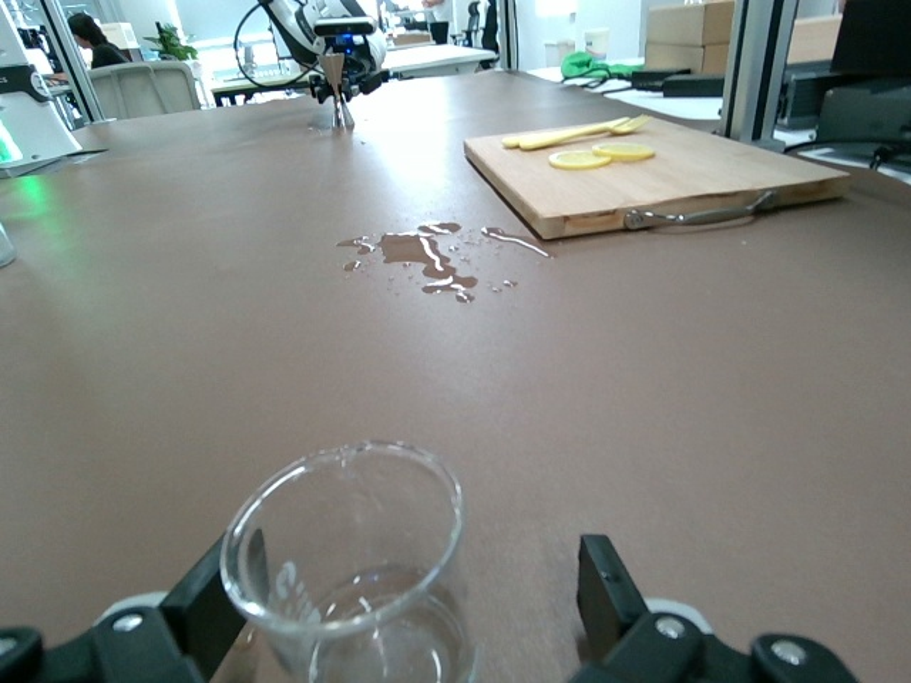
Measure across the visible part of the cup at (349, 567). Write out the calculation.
Actual span: about 6.3 cm
Opposite edges: (223, 578), (455, 558)
Span in the image = sqrt((455 - 223)^2 + (578 - 558)^2) = 233 px
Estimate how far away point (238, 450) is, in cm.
22.8
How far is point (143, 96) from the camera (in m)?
2.308
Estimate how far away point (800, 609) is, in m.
0.146
